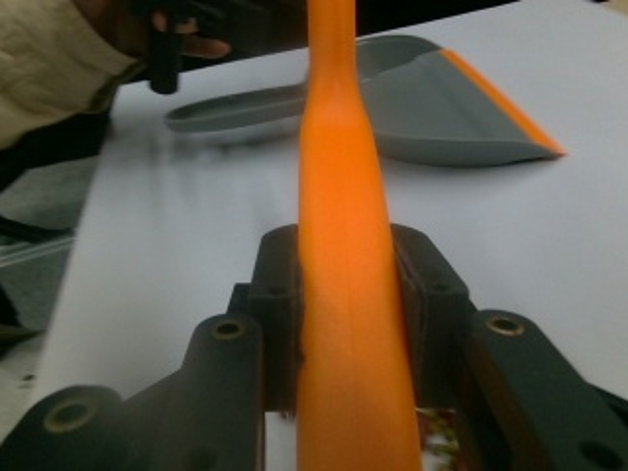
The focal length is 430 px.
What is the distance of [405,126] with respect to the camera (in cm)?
32.0

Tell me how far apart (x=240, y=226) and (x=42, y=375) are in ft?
0.426

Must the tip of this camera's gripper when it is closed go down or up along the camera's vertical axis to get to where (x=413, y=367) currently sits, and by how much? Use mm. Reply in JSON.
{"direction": "down", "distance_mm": 18}

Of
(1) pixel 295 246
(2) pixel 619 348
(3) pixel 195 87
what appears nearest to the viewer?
(1) pixel 295 246

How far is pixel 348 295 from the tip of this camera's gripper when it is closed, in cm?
2.9

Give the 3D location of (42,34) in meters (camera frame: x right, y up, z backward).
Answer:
(-0.182, 0.135, -0.278)

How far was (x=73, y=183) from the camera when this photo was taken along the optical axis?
4.584 ft

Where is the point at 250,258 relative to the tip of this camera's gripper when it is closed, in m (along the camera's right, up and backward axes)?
(-0.043, -0.007, -0.132)

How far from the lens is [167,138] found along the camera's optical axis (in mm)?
356

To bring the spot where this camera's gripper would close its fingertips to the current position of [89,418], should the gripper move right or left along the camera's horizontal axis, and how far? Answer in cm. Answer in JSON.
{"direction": "left", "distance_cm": 3.5}

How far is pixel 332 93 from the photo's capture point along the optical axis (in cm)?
11.2

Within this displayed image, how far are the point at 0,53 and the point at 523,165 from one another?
0.351 meters

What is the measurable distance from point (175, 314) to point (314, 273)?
15.7 cm

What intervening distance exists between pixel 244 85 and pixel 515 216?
0.940 feet

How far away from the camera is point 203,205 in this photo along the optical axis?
28.5 centimetres

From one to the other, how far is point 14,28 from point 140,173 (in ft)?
0.395

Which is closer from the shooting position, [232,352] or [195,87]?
[232,352]

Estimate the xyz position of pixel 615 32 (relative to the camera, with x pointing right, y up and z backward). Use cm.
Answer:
(27.2, 18.4, -39.0)

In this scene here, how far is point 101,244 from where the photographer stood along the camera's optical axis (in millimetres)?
269

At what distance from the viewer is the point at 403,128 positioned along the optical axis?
31.9 cm

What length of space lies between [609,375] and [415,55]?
0.317 m

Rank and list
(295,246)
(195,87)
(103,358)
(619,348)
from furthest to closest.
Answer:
(195,87)
(103,358)
(619,348)
(295,246)

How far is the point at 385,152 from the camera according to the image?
28.9 centimetres

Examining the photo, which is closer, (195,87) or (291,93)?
(291,93)

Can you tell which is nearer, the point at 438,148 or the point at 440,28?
the point at 438,148

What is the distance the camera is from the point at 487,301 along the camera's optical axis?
20.6 cm

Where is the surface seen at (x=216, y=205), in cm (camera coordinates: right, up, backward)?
(-6.5, 2.0, -28.3)
